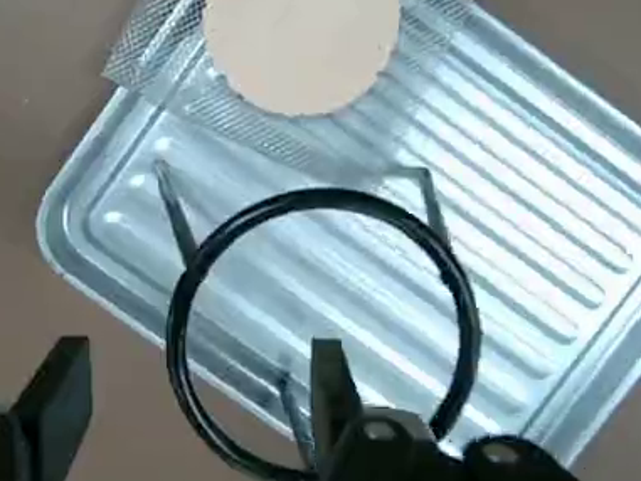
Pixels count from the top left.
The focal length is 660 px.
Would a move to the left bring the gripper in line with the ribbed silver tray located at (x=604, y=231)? Nope
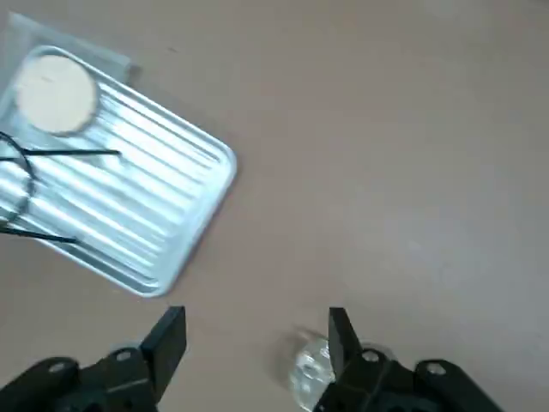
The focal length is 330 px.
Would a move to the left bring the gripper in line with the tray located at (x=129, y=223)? Yep
